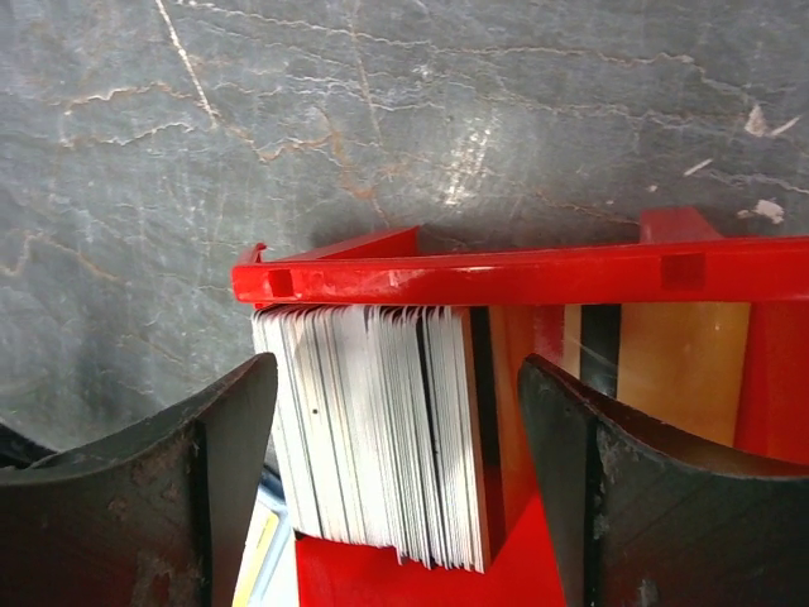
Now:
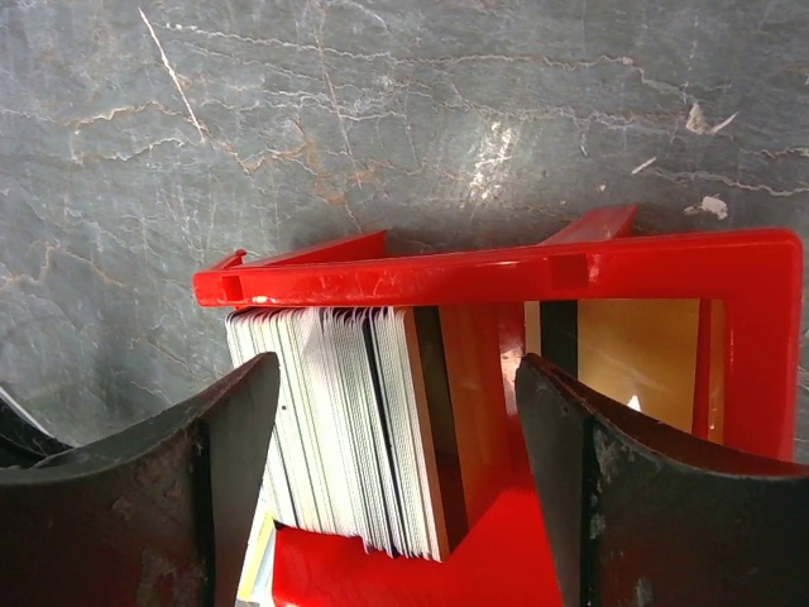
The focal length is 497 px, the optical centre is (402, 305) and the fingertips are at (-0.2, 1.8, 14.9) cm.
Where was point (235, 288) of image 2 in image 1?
[283, 283]
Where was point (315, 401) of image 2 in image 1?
[351, 404]
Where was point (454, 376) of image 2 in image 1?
[500, 380]
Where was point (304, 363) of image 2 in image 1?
[341, 364]
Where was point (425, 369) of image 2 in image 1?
[477, 373]
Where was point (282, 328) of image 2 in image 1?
[319, 326]
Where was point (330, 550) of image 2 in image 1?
[358, 561]
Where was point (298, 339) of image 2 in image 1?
[338, 339]
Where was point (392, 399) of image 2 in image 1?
[442, 403]
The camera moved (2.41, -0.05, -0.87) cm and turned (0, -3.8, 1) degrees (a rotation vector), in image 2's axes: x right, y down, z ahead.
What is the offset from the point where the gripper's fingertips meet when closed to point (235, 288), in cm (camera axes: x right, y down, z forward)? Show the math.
In image 1: (283, 283)
Lens distortion: small
Corrected for the turn = (283, 283) rotated by (0, 3.8, -1) degrees = (317, 285)
Shift in x = 317 - 235 = 82 px
Pixels from centre = 317 - 402 = -85 px
Depth = (focal length * move right - pixels from centre * move ahead) / shift = (497 * 2.41 - (-85) * (-0.87)) / 82 = (1197.77 - 73.95) / 82 = 1123.82 / 82 = 13.7 cm
Right of the camera = (x - centre x) * depth / focal length = (235 - 402) * 13.7 / 497 = -4.6 cm
Down from the camera = (y - centre y) * depth / focal length = (288 - 305) * 13.7 / 497 = -0.5 cm
From the fingertips = (right, down, depth) - fingertips = (-4.6, -0.5, 13.7) - (-0.2, 1.8, 14.9) = (-4.4, -2.3, -1.2) cm
Between the fingers? no
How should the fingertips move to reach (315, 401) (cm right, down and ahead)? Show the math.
In image 1: (351, 404)
Lens distortion: small
Corrected for the turn = (351, 404) rotated by (0, 3.8, -1) degrees = (386, 404)
Shift in x = 386 - 315 = 71 px
Pixels from centre = 386 - 402 = -16 px
Depth = (focal length * move right - pixels from centre * move ahead) / shift = (497 * 2.41 - (-16) * (-0.87)) / 71 = (1197.77 - 13.92) / 71 = 1183.85 / 71 = 16.7 cm
Right of the camera = (x - centre x) * depth / focal length = (315 - 402) * 16.7 / 497 = -2.9 cm
Down from the camera = (y - centre y) * depth / focal length = (401 - 305) * 16.7 / 497 = 3.2 cm
From the fingertips = (right, down, depth) - fingertips = (-2.9, 3.2, 16.7) - (-0.2, 1.8, 14.9) = (-2.7, 1.4, 1.8) cm
Between the fingers? no
